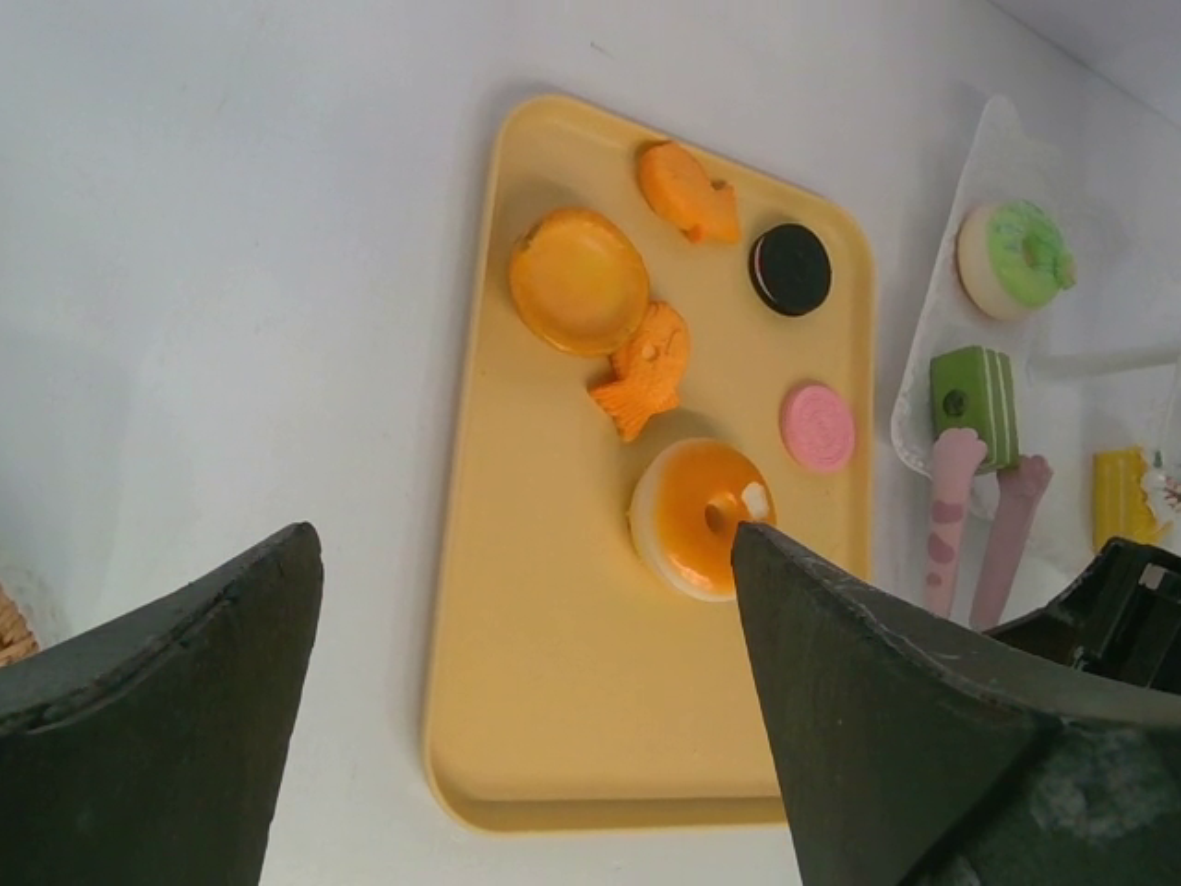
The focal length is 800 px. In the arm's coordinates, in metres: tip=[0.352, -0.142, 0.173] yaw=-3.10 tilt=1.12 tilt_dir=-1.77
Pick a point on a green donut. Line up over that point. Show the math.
Green donut: at (1028, 257)
Spot straight below the gripper: (335, 566)
Offset right in the image ~ 0.368 m
Offset up in the image ~ 0.173 m
Image right, in the arm's axes = (cos(yaw), sin(yaw)) = (cos(-3.10), sin(-3.10)) = (-0.999, -0.042)
Image up, in the arm's axes = (-sin(yaw), cos(yaw)) = (0.042, -0.999)
Move = offset right * image right + offset up * image up = 0.368 * (-0.999, -0.042) + 0.173 * (0.042, -0.999) = (-0.360, -0.188) m
Goal = tip + move = (0.352, -0.142) + (-0.360, -0.188) = (-0.008, -0.330) m
Distance to move = sqrt((-0.360)**2 + (-0.188)**2) = 0.406 m
Lined up already (within 0.02 m)? 0.406 >= 0.02, so no
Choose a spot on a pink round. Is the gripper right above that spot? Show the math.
Pink round: at (816, 414)
Spot straight below the gripper: (335, 566)
Offset right in the image ~ 0.235 m
Offset up in the image ~ 0.078 m
Image right, in the arm's axes = (cos(yaw), sin(yaw)) = (cos(-3.10), sin(-3.10)) = (-0.999, -0.042)
Image up, in the arm's axes = (-sin(yaw), cos(yaw)) = (0.042, -0.999)
Move = offset right * image right + offset up * image up = 0.235 * (-0.999, -0.042) + 0.078 * (0.042, -0.999) = (-0.231, -0.088) m
Goal = tip + move = (0.352, -0.142) + (-0.231, -0.088) = (0.121, -0.230) m
Distance to move = sqrt((-0.231)**2 + (-0.088)**2) = 0.247 m
Lined up (within 0.02 m)? 0.247 >= 0.02, so no
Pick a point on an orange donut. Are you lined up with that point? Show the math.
Orange donut: at (702, 490)
Spot straight below the gripper: (335, 566)
Offset right in the image ~ 0.146 m
Offset up in the image ~ 0.032 m
Image right, in the arm's axes = (cos(yaw), sin(yaw)) = (cos(-3.10), sin(-3.10)) = (-0.999, -0.042)
Image up, in the arm's axes = (-sin(yaw), cos(yaw)) = (0.042, -0.999)
Move = offset right * image right + offset up * image up = 0.146 * (-0.999, -0.042) + 0.032 * (0.042, -0.999) = (-0.145, -0.038) m
Goal = tip + move = (0.352, -0.142) + (-0.145, -0.038) = (0.207, -0.180) m
Distance to move = sqrt((-0.145)**2 + (-0.038)**2) = 0.150 m
Lined up (within 0.02 m)? 0.150 >= 0.02, so no
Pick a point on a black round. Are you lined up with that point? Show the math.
Black round: at (788, 259)
Spot straight below the gripper: (335, 566)
Offset right in the image ~ 0.218 m
Offset up in the image ~ 0.155 m
Image right, in the arm's axes = (cos(yaw), sin(yaw)) = (cos(-3.10), sin(-3.10)) = (-0.999, -0.042)
Image up, in the arm's axes = (-sin(yaw), cos(yaw)) = (0.042, -0.999)
Move = offset right * image right + offset up * image up = 0.218 * (-0.999, -0.042) + 0.155 * (0.042, -0.999) = (-0.211, -0.164) m
Goal = tip + move = (0.352, -0.142) + (-0.211, -0.164) = (0.141, -0.306) m
Distance to move = sqrt((-0.211)**2 + (-0.164)**2) = 0.267 m
Lined up (within 0.02 m)? 0.267 >= 0.02, so no
